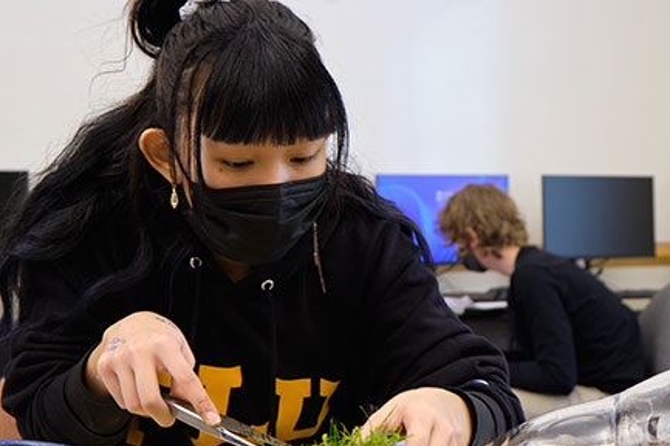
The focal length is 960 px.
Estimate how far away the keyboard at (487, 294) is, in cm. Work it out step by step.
Opposite edges: (469, 296), (507, 290)
Physical size ≈ 16.2 cm
Size in the image = √((507 − 469)² + (296 − 290)²) = 38 px
Depth = focal length × physical size ÷ size in the image = 960 × 16.2 ÷ 38 = 409.3 cm
